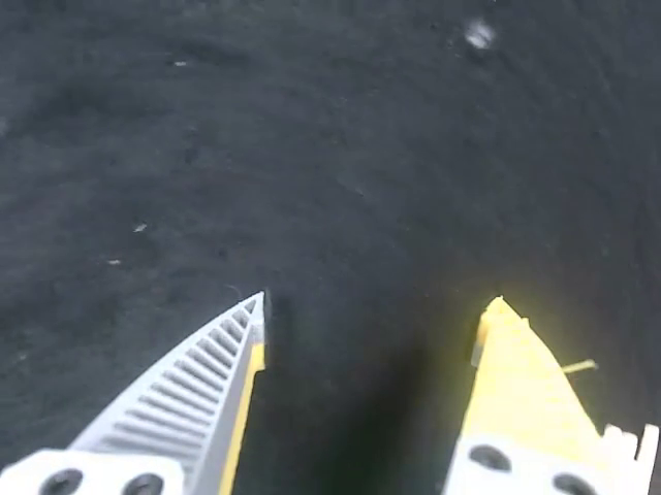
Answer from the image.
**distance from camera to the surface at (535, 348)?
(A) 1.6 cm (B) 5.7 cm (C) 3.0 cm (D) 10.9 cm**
D

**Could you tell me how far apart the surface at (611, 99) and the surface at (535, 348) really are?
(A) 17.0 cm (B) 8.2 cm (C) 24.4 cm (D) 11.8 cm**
D

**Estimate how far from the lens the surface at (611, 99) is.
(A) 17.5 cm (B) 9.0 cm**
A

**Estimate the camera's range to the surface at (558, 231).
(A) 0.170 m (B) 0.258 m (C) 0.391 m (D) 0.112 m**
A

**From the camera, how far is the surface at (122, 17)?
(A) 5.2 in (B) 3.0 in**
A

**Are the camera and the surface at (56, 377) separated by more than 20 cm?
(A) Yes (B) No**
B

